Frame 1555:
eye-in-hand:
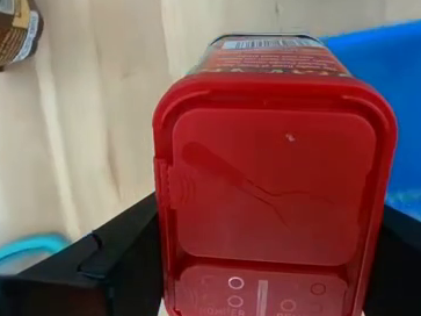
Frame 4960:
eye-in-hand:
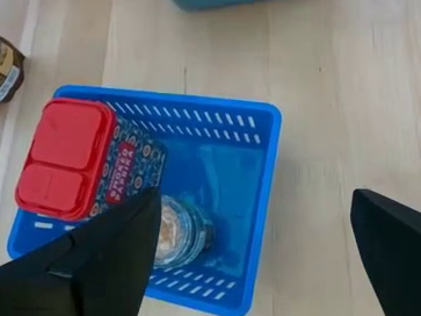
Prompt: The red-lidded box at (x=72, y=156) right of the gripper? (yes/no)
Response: no

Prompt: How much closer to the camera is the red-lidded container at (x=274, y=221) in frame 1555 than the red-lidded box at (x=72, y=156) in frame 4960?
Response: 4.9 inches

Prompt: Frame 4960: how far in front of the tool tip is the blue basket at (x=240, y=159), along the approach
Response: 5.8 inches

